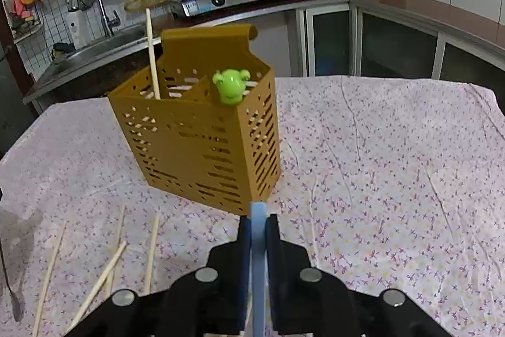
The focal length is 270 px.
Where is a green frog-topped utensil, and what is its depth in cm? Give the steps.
Pixel: (230, 87)
Endpoints: (215, 86), (248, 86)
Size in pixels = 248 - 215 = 33 px
Actual size: about 2.1 cm
Distance = focal length * actual size / size in pixels = 270 * 2.1 / 33 = 17.2 cm
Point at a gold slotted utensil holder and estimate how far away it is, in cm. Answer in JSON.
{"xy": [203, 144], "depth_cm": 22.7}
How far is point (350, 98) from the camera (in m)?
0.410
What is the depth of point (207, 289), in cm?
6.8
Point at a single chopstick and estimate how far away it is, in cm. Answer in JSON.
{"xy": [152, 56], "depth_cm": 28.5}
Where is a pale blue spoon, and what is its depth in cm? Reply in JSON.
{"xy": [258, 308], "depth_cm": 11.3}
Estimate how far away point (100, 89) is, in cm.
96.2
